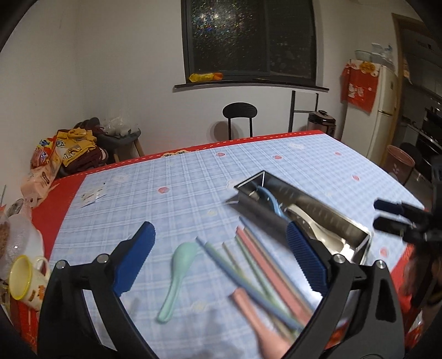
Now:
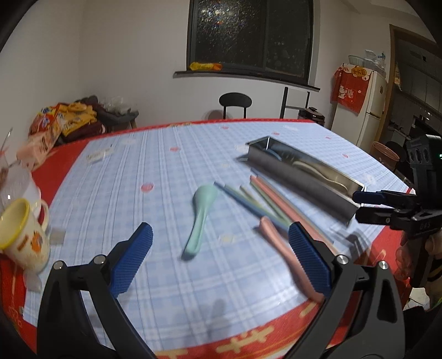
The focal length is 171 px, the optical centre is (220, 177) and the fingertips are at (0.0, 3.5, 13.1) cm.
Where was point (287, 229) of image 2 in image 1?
[263, 300]
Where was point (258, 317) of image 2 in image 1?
out of view
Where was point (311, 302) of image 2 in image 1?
out of view
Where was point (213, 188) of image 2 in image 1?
[194, 245]
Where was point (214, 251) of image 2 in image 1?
[186, 318]
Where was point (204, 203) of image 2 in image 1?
[181, 267]
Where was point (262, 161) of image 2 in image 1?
[252, 206]
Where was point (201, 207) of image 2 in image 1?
[178, 271]
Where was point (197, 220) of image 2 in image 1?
[172, 285]
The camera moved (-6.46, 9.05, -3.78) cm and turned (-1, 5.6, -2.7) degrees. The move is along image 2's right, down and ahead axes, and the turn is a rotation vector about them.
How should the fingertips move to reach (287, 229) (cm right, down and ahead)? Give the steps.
Match in image 1: (263, 300)
Lens distortion: too large to triangulate
Estimated depth ≈ 22.5 cm
Right of the camera ≈ 9.6 cm
Down from the camera ≈ 7.6 cm
Offset = (right, down, depth) − fingertips = (9.6, 7.6, 22.5) − (0.0, 3.5, 13.1) = (9.6, 4.1, 9.4) cm
Between the fingers? no
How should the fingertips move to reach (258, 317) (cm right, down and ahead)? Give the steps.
Match in image 1: out of view, so can't triangulate
Estimated depth ≈ 13.2 cm
Right of the camera ≈ 4.0 cm
Down from the camera ≈ 15.1 cm
Offset = (right, down, depth) − fingertips = (4.0, 15.1, 13.2) − (0.0, 3.5, 13.1) = (4.0, 11.6, 0.1) cm
Between the fingers? no
